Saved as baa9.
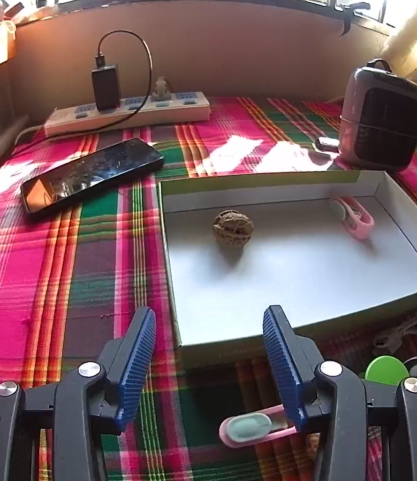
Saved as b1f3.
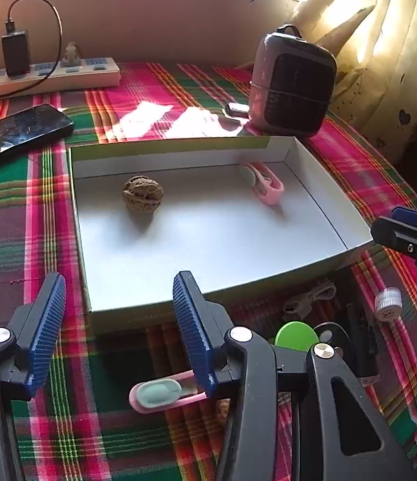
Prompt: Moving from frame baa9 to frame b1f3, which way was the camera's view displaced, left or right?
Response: right

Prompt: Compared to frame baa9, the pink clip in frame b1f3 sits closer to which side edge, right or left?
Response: left

